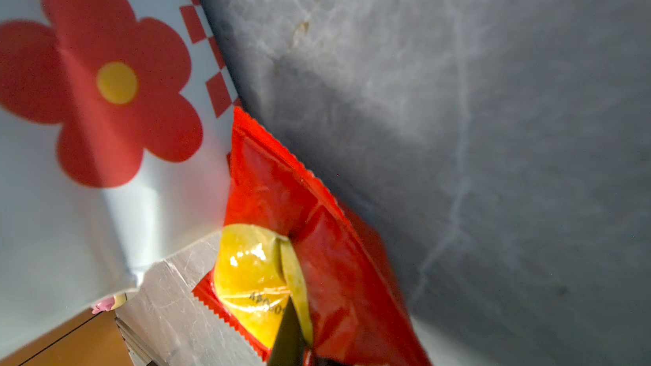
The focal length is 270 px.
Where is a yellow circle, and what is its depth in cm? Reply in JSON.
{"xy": [116, 78], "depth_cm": 6.6}
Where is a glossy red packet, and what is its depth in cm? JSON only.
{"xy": [363, 334], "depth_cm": 6.5}
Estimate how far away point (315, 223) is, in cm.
7.7
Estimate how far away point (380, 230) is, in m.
0.084
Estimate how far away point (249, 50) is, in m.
0.097
